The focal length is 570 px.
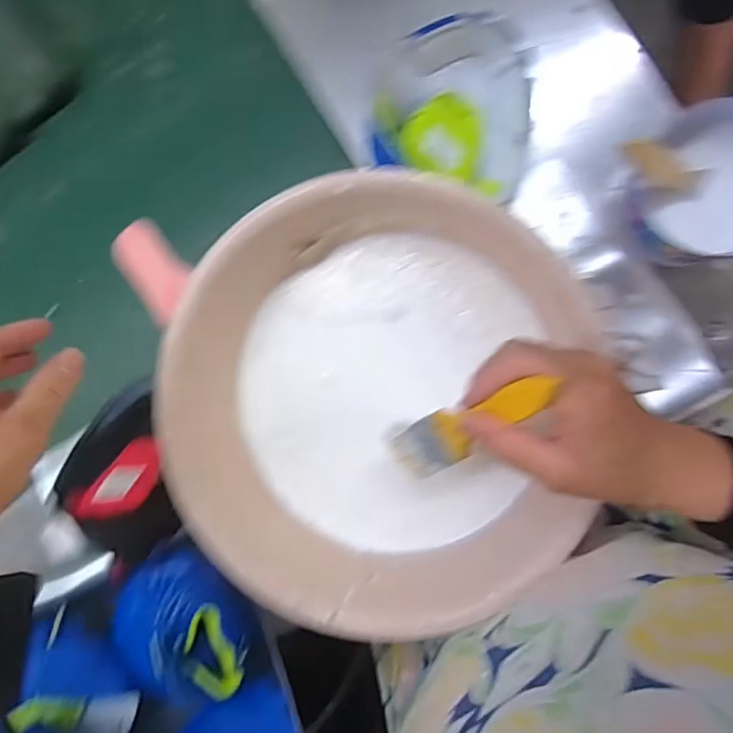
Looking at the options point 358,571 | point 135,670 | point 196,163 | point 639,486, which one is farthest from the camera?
point 196,163

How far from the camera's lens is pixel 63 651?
1.684 feet

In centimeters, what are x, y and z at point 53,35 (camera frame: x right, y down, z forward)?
(-31.5, -33.5, 56.1)

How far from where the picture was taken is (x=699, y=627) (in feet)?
0.821

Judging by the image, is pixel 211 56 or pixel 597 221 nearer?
pixel 597 221

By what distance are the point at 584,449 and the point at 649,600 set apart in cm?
7.7

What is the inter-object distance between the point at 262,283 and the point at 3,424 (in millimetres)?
194

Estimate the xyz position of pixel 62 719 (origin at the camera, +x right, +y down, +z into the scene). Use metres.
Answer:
(-0.253, 0.293, 0.505)

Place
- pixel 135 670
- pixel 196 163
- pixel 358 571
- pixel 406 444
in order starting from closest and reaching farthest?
pixel 406 444
pixel 358 571
pixel 135 670
pixel 196 163

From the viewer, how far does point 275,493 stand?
475 millimetres

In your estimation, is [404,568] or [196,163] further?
[196,163]

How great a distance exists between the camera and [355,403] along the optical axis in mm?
474

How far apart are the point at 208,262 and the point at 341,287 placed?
0.107m

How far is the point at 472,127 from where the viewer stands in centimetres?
45.9

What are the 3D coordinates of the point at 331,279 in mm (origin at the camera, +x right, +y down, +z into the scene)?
(-28, -72, 456)

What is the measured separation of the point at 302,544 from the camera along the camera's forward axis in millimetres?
449

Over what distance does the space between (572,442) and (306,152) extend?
17.94 inches

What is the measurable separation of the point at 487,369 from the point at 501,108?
0.862ft

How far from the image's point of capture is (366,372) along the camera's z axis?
18.48 inches

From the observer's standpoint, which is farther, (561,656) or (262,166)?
(262,166)

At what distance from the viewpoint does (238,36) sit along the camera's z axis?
56.7 centimetres

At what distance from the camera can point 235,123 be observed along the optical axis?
0.598m

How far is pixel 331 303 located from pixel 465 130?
0.183 metres
